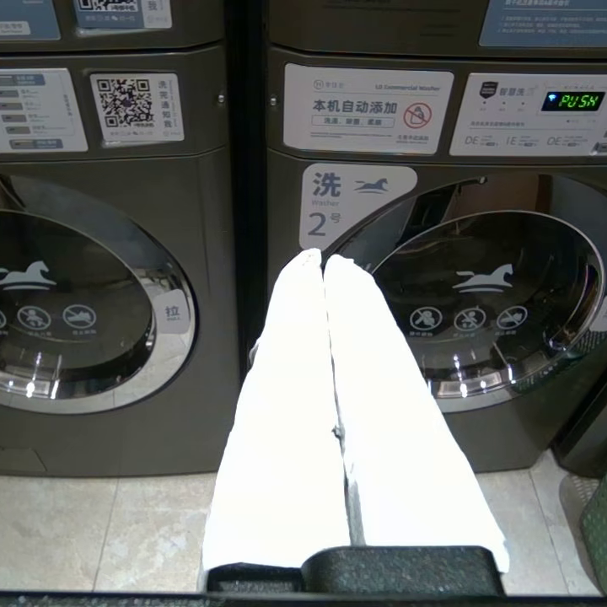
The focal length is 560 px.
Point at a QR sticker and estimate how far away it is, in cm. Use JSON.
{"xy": [138, 104], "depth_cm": 66.5}
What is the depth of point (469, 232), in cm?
82.0
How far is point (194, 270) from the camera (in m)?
0.87
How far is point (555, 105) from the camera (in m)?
0.66
